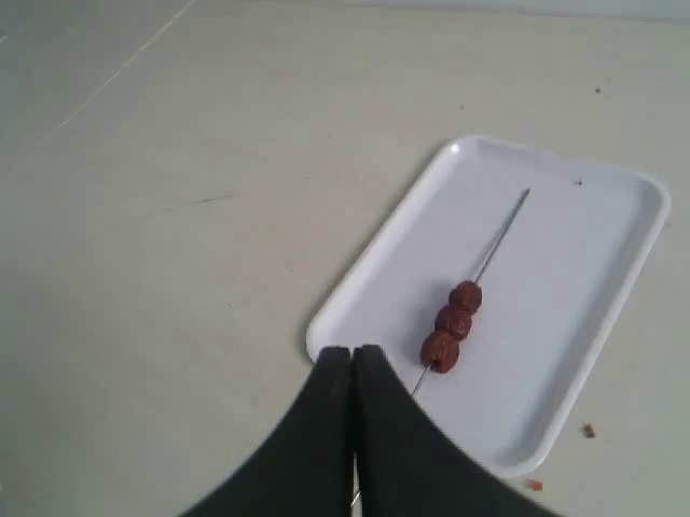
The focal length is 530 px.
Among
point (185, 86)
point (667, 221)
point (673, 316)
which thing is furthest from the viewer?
point (185, 86)

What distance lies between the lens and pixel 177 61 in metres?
0.76

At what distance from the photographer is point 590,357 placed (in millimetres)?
348

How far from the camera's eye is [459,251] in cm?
43.0

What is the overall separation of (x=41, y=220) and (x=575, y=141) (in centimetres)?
58.4

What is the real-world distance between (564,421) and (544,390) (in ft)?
0.07

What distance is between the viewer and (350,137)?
55.6 centimetres

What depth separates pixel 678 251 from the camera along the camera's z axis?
1.244ft

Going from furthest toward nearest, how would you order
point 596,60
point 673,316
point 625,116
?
1. point 596,60
2. point 625,116
3. point 673,316

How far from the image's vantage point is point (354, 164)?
53.1cm

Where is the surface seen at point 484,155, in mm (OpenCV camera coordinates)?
(131, -76, 495)

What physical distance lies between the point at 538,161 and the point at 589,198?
0.06 m

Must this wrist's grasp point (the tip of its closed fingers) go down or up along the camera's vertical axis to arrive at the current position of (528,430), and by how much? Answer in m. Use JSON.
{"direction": "down", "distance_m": 0.088}

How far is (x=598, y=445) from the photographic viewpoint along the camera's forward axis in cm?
32.4

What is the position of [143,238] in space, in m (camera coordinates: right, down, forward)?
(-0.208, 0.001, 0.556)

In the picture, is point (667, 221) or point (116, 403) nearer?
point (667, 221)

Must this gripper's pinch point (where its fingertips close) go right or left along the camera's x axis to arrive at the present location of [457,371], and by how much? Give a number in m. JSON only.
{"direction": "right", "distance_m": 0.078}

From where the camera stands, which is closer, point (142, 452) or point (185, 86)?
point (142, 452)

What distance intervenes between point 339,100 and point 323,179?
4.74 inches

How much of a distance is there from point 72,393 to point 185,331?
0.11 metres

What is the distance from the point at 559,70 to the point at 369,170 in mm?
219

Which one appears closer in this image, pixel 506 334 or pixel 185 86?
pixel 506 334

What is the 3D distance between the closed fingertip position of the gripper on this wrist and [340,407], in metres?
0.03

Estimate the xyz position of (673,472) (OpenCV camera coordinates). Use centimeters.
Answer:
(18.8, 13.4, 30.5)

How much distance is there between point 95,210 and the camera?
609 mm

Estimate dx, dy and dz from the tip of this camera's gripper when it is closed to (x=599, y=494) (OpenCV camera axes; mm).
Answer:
(146, 115, 188)

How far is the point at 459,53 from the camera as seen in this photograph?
1.955 feet
